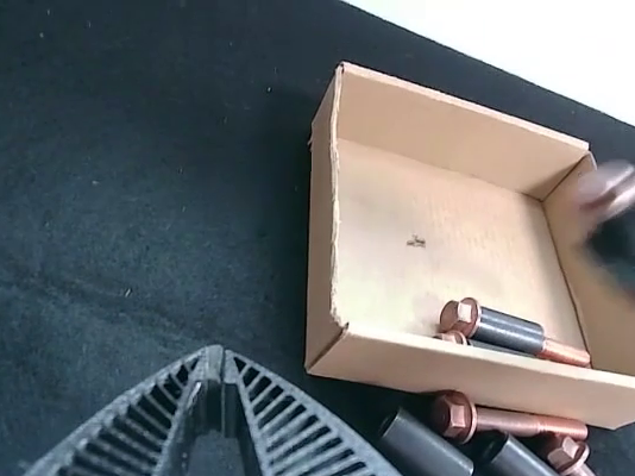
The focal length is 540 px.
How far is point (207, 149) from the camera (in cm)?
37.1
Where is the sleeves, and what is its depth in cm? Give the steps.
Location: (427, 450)
Endpoints: (411, 472), (439, 436)
Apparent size = sqrt((439 - 411)^2 + (472 - 436)^2) = 46 px
Actual size: about 2.2 cm
Depth = focal length * actual size / apparent size = 540 * 2.2 / 46 = 25.8 cm
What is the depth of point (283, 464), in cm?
9.4
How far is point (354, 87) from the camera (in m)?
0.386
